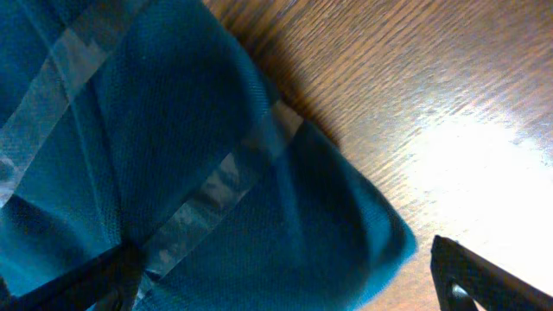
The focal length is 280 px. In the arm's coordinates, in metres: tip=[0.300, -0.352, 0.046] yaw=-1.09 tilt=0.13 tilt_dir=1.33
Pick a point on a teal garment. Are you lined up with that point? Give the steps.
Teal garment: at (308, 249)
Going straight down, the gripper lands at: (280, 209)
Offset right in the picture ≈ 0.013 m
Offset up in the picture ≈ -0.019 m
Picture right, in the arm's axes = (cos(yaw), sin(yaw)) = (cos(-1.09), sin(-1.09)) = (0.462, -0.887)
Picture up, in the arm's axes = (-sin(yaw), cos(yaw)) = (0.887, 0.462)
Move = offset right × picture right + offset up × picture up = 0.013 × (0.462, -0.887) + (-0.019) × (0.887, 0.462) = (-0.011, -0.020) m
New position = tip + move = (0.300, -0.352) + (-0.011, -0.020) = (0.289, -0.372) m
Distance to move = √((-0.011)² + (-0.020)²) = 0.023 m
Lined up (within 0.02 m)? 0.023 ≥ 0.02, so no
